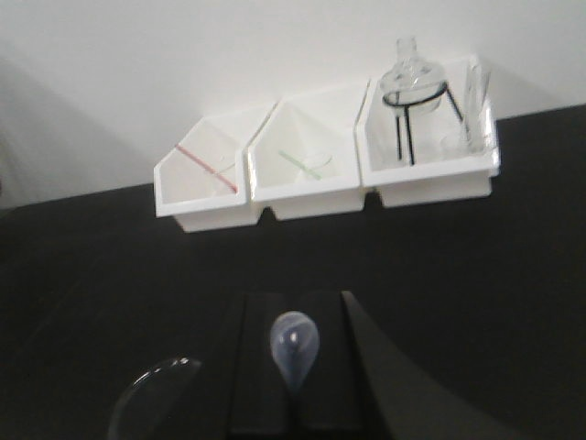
whats closer to the camera point (x=528, y=350) or point (x=251, y=116)
point (x=528, y=350)
At what distance from the camera does point (x=207, y=144) appear? No need to be exact.
31 inches
What is the direct line distance between point (x=100, y=38) and point (x=528, y=350)? No need to be exact.
31 inches
